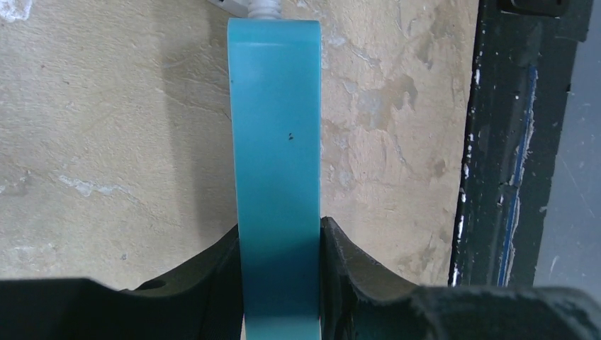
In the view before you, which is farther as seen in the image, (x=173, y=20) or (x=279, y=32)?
(x=173, y=20)

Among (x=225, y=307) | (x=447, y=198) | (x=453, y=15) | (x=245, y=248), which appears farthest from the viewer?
(x=447, y=198)

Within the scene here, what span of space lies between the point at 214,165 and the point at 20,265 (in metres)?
0.087

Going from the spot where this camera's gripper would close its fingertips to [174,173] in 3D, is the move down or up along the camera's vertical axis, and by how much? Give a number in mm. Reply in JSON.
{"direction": "up", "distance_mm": 24}

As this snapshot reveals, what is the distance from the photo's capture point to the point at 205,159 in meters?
0.147

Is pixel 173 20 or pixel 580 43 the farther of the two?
pixel 580 43

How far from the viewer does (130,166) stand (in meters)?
0.134

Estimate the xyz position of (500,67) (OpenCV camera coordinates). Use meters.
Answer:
(0.144, -0.078, 0.222)

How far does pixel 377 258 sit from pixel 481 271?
0.383 feet

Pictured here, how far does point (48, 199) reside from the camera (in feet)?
0.404

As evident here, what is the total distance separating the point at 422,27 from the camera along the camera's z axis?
0.188 m

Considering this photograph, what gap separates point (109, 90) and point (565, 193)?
378mm

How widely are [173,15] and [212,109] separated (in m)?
0.042

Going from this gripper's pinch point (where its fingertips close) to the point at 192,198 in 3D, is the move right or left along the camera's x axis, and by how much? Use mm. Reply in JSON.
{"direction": "left", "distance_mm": 47}

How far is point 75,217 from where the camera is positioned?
12.9 cm

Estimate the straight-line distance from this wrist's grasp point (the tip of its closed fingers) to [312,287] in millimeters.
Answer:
39

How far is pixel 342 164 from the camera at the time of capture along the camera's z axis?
0.182 m

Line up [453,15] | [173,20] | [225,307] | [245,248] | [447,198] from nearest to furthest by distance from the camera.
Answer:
[225,307] < [245,248] < [173,20] < [453,15] < [447,198]

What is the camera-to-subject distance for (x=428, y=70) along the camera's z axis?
0.647 feet

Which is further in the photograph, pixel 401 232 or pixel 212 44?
pixel 401 232

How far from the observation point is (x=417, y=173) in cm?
21.1

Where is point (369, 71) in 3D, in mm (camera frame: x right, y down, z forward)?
(38, -59, 178)

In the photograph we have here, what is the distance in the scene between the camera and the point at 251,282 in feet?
0.370

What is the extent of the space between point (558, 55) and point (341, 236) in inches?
10.26

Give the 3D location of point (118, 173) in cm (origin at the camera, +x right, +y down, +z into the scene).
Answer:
(-8.2, 0.1, 13.3)

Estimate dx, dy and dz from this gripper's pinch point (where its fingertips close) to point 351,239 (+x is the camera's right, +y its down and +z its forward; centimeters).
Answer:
(3.8, 1.9, 4.9)

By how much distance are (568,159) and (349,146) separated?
0.244 meters
